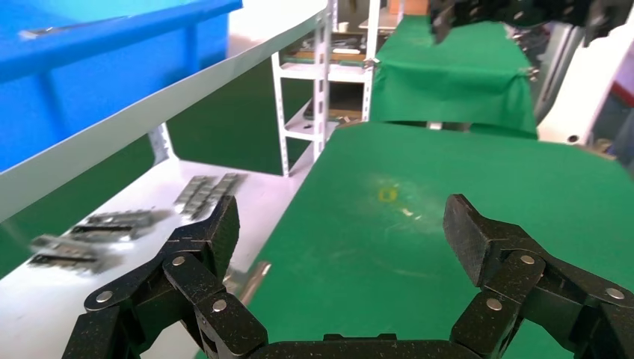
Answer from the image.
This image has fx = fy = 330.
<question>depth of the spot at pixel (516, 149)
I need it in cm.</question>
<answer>67.8 centimeters.</answer>
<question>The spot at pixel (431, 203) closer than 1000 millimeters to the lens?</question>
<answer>Yes.</answer>
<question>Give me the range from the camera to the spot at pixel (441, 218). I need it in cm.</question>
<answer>52.3 centimeters.</answer>
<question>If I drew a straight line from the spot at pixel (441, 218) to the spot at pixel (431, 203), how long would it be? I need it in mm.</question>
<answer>37 millimeters.</answer>
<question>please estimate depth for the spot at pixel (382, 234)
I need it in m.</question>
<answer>0.497 meters.</answer>
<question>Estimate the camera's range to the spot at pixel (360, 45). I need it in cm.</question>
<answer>158.5 centimeters.</answer>
